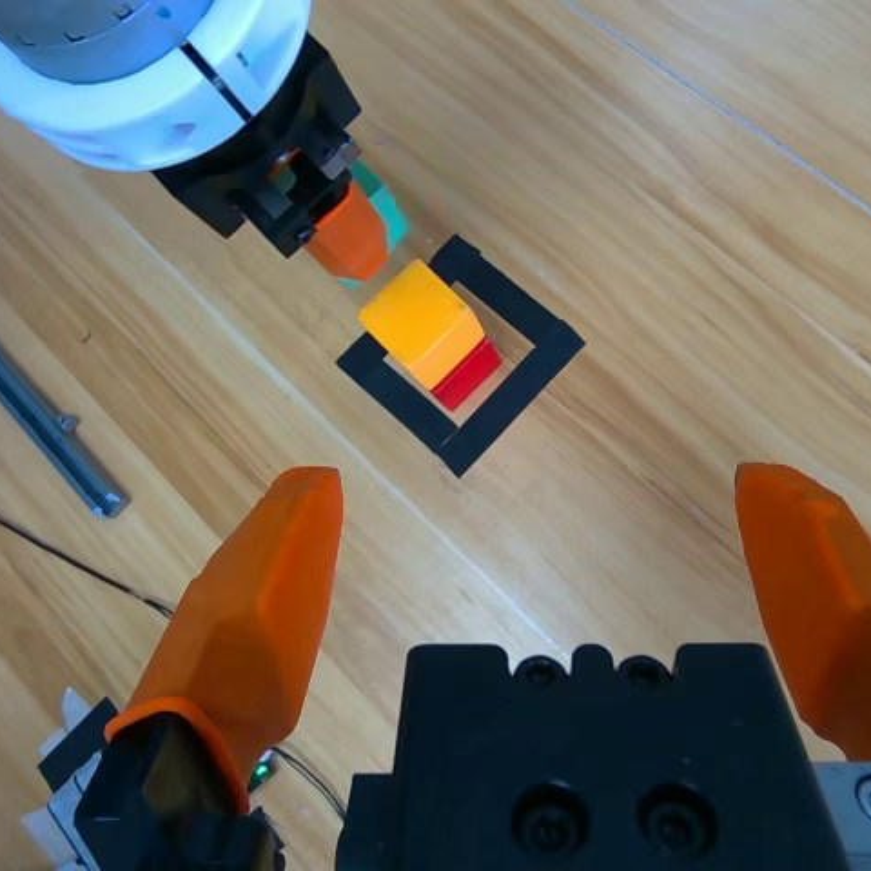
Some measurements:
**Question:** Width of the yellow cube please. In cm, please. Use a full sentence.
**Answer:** Side to side, the width of the yellow cube is about 4.9 centimeters.

